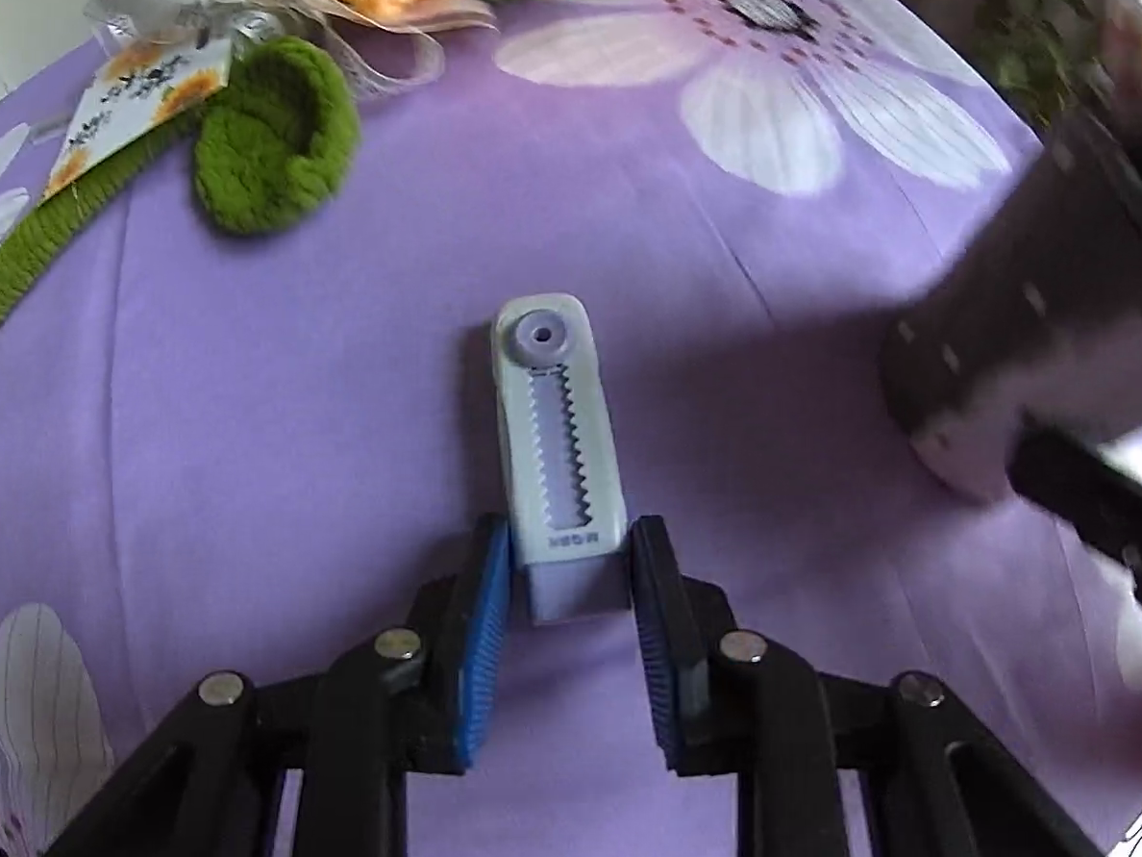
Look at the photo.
**Question:** Swinging the camera to the right, is the green leaf lost from view later or earlier than the middle of the current shot?
**Answer:** earlier

**Question:** Which half of the photo, left or right, would you crop off to get rid of the green leaf?
**Answer:** left

